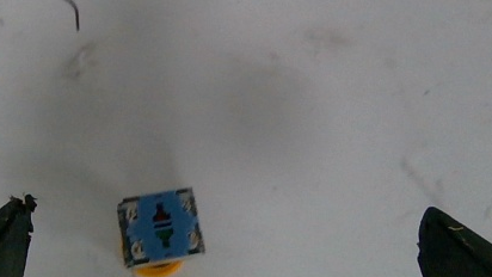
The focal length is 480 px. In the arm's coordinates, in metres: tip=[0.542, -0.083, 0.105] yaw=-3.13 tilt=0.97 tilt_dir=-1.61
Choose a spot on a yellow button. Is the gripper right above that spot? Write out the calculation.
Yellow button: at (163, 233)
Going straight down, the gripper lands at: (171, 267)
Gap right in the picture ≈ -0.005 m
Gap up in the picture ≈ 0.014 m
Picture right, in the arm's axes = (cos(yaw), sin(yaw)) = (cos(-3.13), sin(-3.13)) = (-1.000, -0.012)
Picture up, in the arm's axes = (-sin(yaw), cos(yaw)) = (0.012, -1.000)
Move = gap right × picture right + gap up × picture up = -0.005 × (-1.000, -0.012) + 0.014 × (0.012, -1.000) = (0.005, -0.014) m
Goal = tip + move = (0.542, -0.083) + (0.005, -0.014) = (0.547, -0.097) m
Length of the move = √(0.005² + (-0.014)²) = 0.015 m
Lined up (within 0.02 m)? 0.015 < 0.02, so yes
